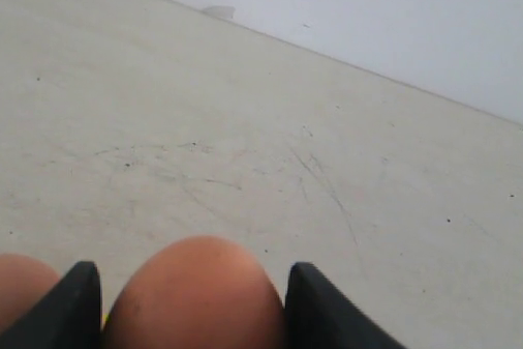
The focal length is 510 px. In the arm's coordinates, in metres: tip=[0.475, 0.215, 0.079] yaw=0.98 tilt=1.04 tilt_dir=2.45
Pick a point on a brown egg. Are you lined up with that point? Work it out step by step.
Brown egg: at (192, 339)
Going straight down, the gripper lands at: (194, 298)
Gap right in the image: about -0.003 m
Gap up in the image: about -0.017 m
Image right, in the arm's axes = (cos(yaw), sin(yaw)) = (cos(0.98), sin(0.98)) = (0.557, 0.830)
Image up, in the arm's axes = (-sin(yaw), cos(yaw)) = (-0.830, 0.557)
Move = gap right * image right + gap up * image up = -0.003 * (0.557, 0.830) + (-0.017) * (-0.830, 0.557) = (0.012, -0.012) m
Target = tip + move = (0.475, 0.215) + (0.012, -0.012) = (0.487, 0.203) m
Length of the move = sqrt(0.012^2 + (-0.012)^2) = 0.017 m
Lined up (within 0.02 m)? 0.017 < 0.02, so yes
